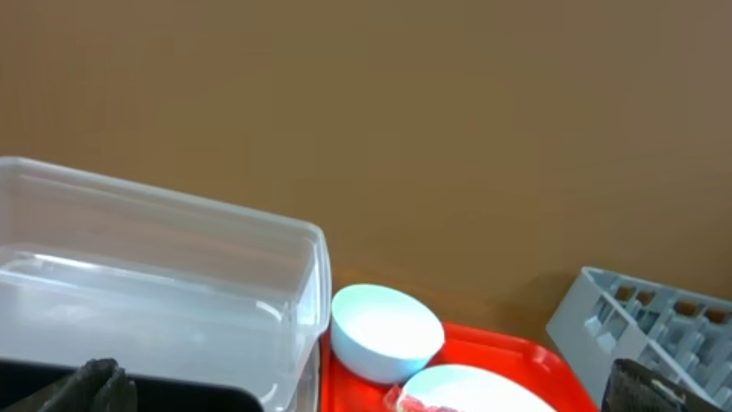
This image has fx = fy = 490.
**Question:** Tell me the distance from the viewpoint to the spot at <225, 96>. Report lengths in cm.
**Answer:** 57.4 cm.

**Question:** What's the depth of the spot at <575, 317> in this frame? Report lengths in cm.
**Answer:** 62.6 cm.

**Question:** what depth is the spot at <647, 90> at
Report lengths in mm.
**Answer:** 603 mm.

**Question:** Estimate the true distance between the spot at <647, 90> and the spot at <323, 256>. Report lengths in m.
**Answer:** 0.455 m.

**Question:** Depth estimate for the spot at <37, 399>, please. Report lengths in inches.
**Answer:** 2.9 in.

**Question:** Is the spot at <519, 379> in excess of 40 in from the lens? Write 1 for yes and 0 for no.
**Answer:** 0

